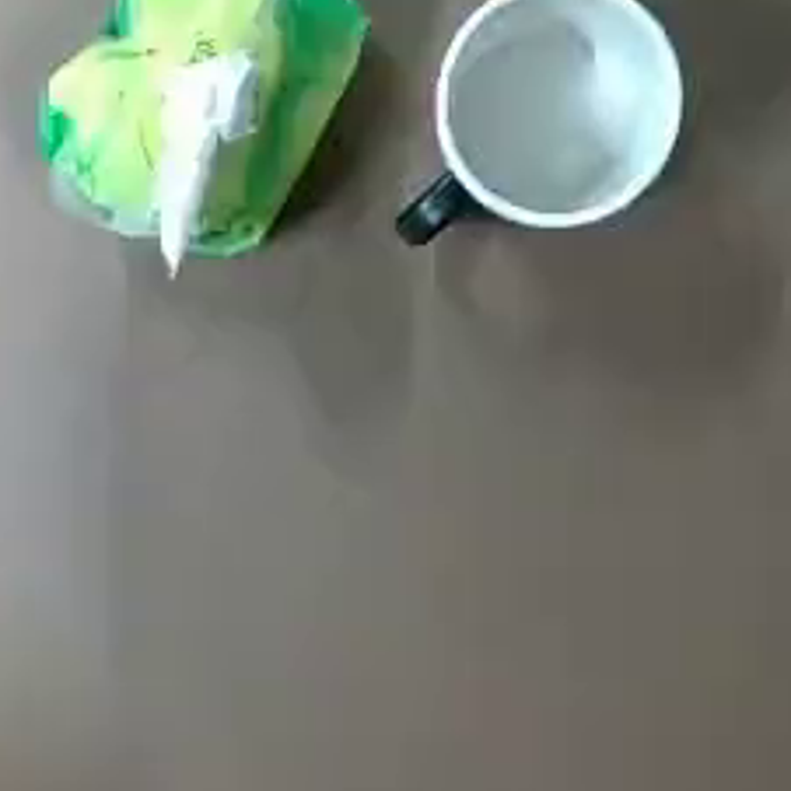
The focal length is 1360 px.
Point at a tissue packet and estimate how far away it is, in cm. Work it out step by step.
Position in the image: (183, 124)
Edges: (102, 33), (312, 145)
Size in pixels = √((312 - 102)² + (145 - 33)²) = 238 px
Actual size ≈ 9.8 cm
Depth = focal length · actual size / size in pixels = 1360 · 9.8 / 238 = 56.0 cm
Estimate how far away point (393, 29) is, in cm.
60.3
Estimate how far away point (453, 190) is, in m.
0.555
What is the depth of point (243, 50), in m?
0.528
